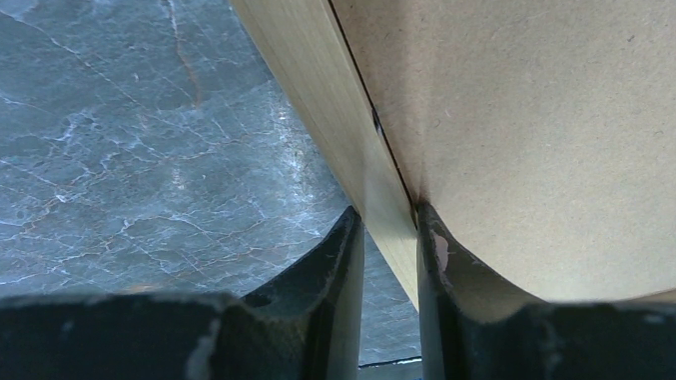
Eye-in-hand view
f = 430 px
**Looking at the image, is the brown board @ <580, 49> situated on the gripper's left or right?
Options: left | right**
right

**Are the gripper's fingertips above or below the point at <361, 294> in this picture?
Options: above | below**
above

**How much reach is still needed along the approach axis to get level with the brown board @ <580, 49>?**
9 millimetres

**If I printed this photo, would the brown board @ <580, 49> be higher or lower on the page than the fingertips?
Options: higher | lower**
higher

